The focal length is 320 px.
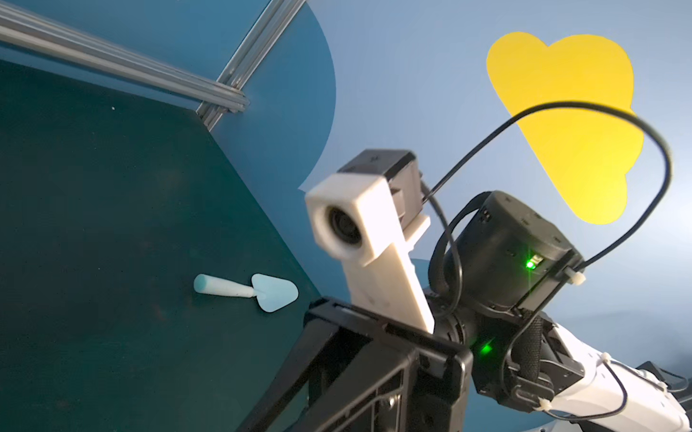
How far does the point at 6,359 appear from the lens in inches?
11.33

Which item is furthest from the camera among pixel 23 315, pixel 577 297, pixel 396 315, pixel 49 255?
pixel 577 297

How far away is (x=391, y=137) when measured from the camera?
2.205 ft

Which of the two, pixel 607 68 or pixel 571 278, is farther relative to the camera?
pixel 607 68

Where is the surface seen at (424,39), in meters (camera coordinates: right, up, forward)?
(0.147, 0.295, 0.634)

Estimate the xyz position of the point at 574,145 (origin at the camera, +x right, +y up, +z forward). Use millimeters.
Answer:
(397, 110, 554)

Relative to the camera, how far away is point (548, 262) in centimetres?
18.2

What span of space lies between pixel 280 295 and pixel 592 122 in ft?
1.98

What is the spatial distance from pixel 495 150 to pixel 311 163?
1.250ft

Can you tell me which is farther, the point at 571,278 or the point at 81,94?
the point at 81,94

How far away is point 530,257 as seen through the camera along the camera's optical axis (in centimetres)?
18.3

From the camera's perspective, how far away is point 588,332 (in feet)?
1.84

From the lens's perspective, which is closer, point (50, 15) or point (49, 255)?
point (49, 255)

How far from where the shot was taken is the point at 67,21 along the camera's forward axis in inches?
20.10

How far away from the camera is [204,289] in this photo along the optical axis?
1.504 ft

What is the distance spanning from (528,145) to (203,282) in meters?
0.58

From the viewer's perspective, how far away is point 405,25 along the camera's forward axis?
2.113 ft

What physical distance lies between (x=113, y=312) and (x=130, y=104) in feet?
1.28

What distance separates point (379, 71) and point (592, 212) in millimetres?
464

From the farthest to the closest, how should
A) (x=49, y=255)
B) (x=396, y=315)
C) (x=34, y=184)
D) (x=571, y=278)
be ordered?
(x=34, y=184), (x=49, y=255), (x=571, y=278), (x=396, y=315)

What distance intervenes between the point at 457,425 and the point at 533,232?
11.2 cm

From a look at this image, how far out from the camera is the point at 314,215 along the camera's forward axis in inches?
5.52

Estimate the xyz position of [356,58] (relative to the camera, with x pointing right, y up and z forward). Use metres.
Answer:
(0.024, 0.281, 0.685)
